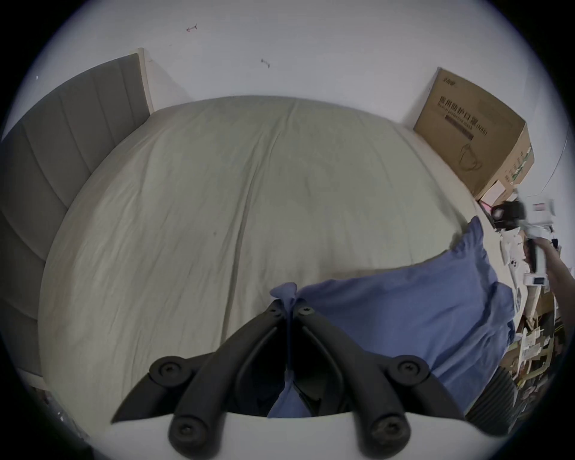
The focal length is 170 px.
Along the camera's viewing axis, how much farther is pixel (149, 259) than pixel (326, 328)? Answer: 10.6 cm
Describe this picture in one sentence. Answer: A dark gripper holds a piece of blue cloth over a bed with a pale cover, while a cardboard box and some clutter sit off to the right.
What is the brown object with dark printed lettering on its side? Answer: A cardboard box
Quick check: how far is pixel (149, 259) from the point @ (405, 311)? Answer: 33.1 cm
Camera distance of the point @ (405, 311)? Answer: 16.0 cm
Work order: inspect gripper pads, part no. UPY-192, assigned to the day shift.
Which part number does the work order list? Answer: UPY-192
From the camera, how far is pixel (215, 295)? Answer: 16.8 cm
